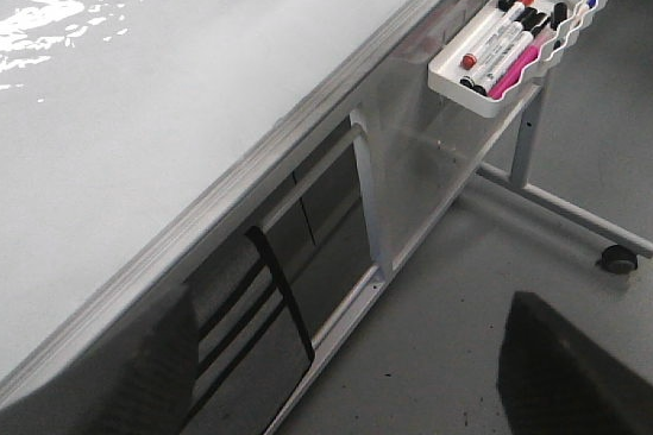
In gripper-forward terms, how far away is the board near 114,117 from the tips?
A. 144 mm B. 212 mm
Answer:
B. 212 mm
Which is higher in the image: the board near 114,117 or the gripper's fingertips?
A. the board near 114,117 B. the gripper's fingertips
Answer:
A. the board near 114,117
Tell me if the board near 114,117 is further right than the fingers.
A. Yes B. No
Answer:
B. No
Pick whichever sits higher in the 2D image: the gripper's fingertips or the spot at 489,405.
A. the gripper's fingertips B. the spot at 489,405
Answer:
A. the gripper's fingertips
